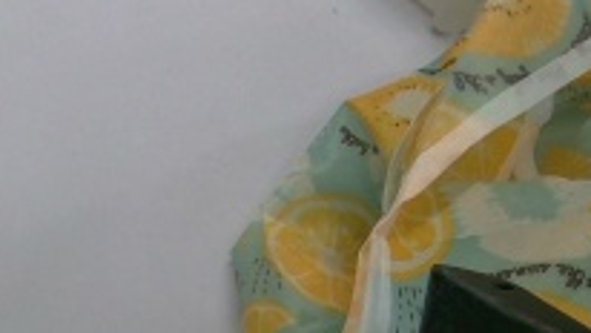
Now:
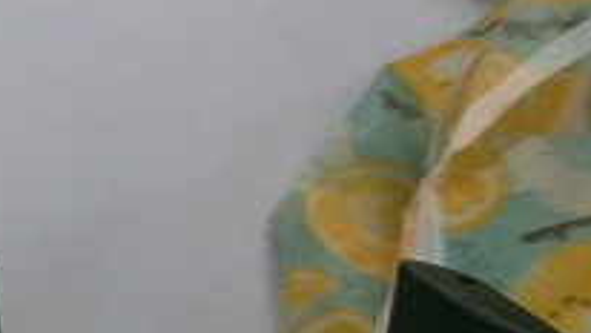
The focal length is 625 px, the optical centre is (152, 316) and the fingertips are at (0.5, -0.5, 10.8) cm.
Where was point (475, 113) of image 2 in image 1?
[425, 162]
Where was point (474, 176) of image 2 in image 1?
[424, 222]
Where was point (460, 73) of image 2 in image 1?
[415, 112]
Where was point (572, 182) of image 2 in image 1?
[514, 229]
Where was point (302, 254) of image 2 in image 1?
[262, 287]
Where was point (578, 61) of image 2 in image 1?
[523, 114]
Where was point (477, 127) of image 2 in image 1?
[428, 176]
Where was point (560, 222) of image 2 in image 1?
[501, 270]
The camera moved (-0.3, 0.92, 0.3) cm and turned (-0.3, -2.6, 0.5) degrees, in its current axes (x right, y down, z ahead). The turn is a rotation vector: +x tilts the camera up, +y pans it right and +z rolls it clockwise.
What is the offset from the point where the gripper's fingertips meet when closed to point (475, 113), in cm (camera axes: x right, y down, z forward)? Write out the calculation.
In image 1: (425, 162)
Lens distortion: small
With the camera's turn undone = (425, 162) rotated by (0.3, 2.6, -0.5) degrees = (458, 153)
Shift in y = 153 - 113 = 40 px
Pixels from centre = 153 - 316 = -163 px
Depth = (focal length * move down - pixels from centre * move ahead) / shift = (625 * 0.92 - (-163) * 0.3) / 40 = (575 - (-48.9)) / 40 = 623.9 / 40 = 15.6 cm
Right of the camera = (x - centre x) * depth / focal length = (475 - 152) * 15.6 / 625 = 8.1 cm
Down from the camera = (y - centre y) * depth / focal length = (113 - 316) * 15.6 / 625 = -5.1 cm
Offset = (right, down, depth) - fingertips = (8.1, -5.1, 15.6) - (0.5, -0.5, 10.8) = (7.6, -4.6, 4.8) cm
Between the fingers? no
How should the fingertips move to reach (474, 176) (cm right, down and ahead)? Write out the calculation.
In image 1: (424, 222)
Lens distortion: small
With the camera's turn undone = (424, 222) rotated by (0.3, 2.6, -0.5) degrees = (458, 214)
Shift in y = 214 - 176 = 38 px
Pixels from centre = 214 - 316 = -102 px
Depth = (focal length * move down - pixels from centre * move ahead) / shift = (625 * 0.92 - (-102) * 0.3) / 38 = (575 - (-30.6)) / 38 = 605.6 / 38 = 15.9 cm
Right of the camera = (x - centre x) * depth / focal length = (474 - 152) * 15.9 / 625 = 8.2 cm
Down from the camera = (y - centre y) * depth / focal length = (176 - 316) * 15.9 / 625 = -3.6 cm
Offset = (right, down, depth) - fingertips = (8.2, -3.6, 15.9) - (0.5, -0.5, 10.8) = (7.7, -3.1, 5.1) cm
Between the fingers? no
